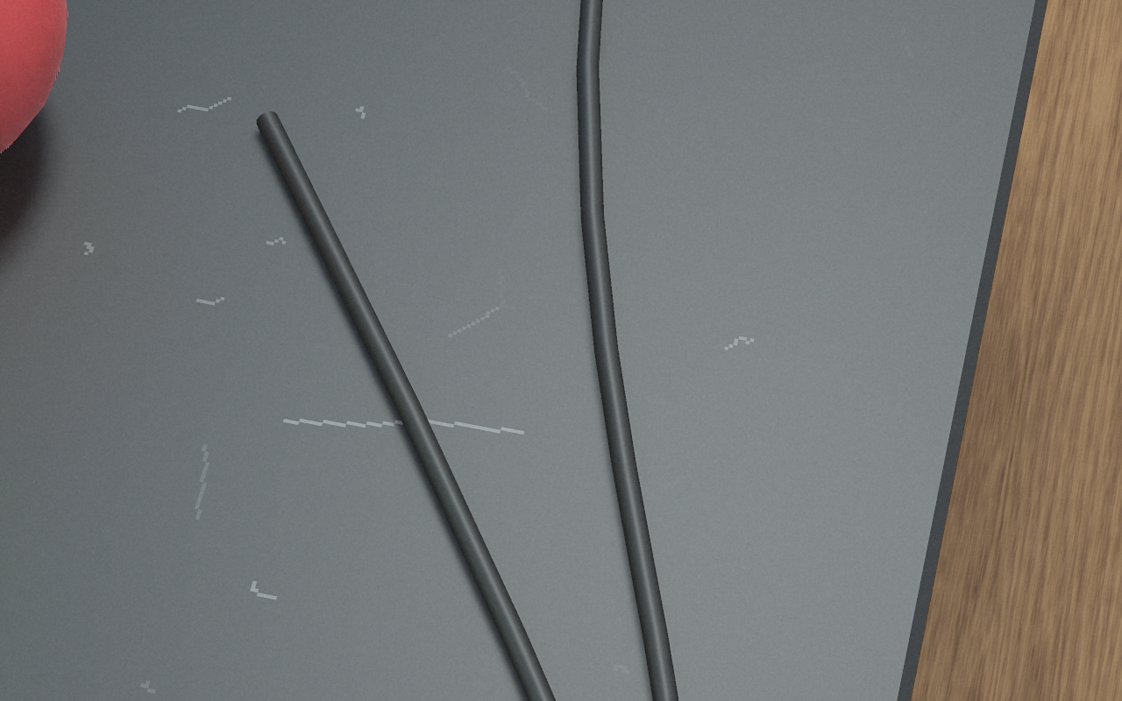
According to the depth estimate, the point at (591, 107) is 65 cm from the camera.
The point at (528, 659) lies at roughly 59 cm from the camera.
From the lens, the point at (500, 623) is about 59 cm away.
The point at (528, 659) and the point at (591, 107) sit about 11 cm from each other.
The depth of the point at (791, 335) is 63 cm.
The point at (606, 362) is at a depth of 62 cm.
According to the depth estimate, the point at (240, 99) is 66 cm from the camera.
